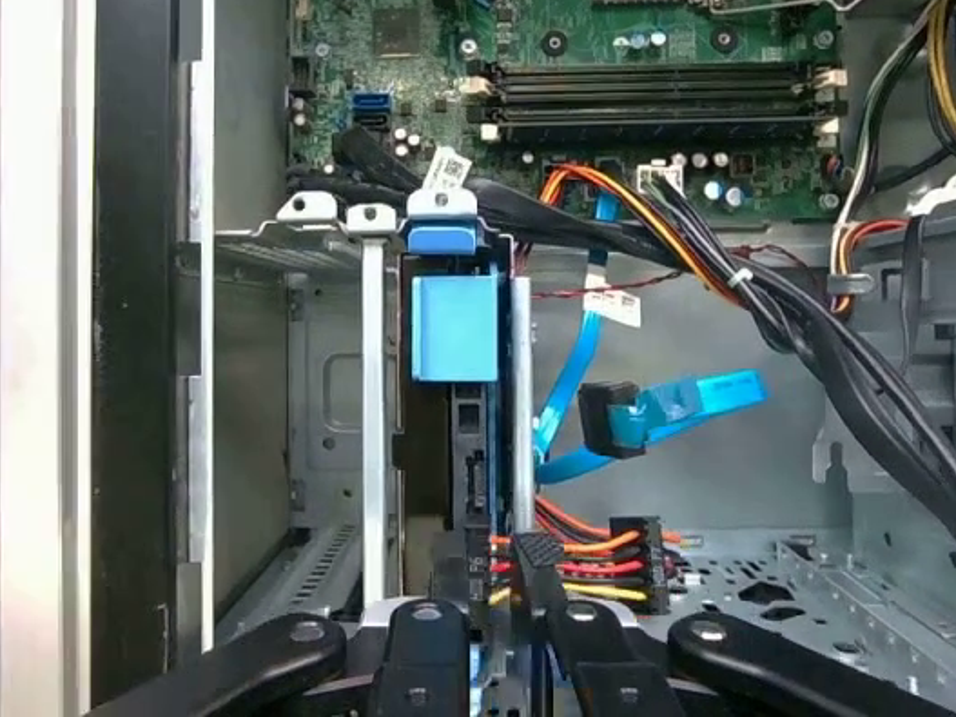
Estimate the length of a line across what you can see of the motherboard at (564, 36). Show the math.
True span ≈ 24.2 cm
Opposite edges: (292, 36), (837, 36)
Span in the image = 837 - 292 = 545 px
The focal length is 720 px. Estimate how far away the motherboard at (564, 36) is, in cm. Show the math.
Distance from the camera = focal length · true span / span in the image = 720 · 24.2 / 545 = 32.0 cm
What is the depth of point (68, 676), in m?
0.344
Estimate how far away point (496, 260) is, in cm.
19.0
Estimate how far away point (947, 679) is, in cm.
20.3
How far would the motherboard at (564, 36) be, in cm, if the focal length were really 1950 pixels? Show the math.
Distance from the camera = focal length · true span / span in the image = 1950 · 24.2 / 545 = 86.6 cm
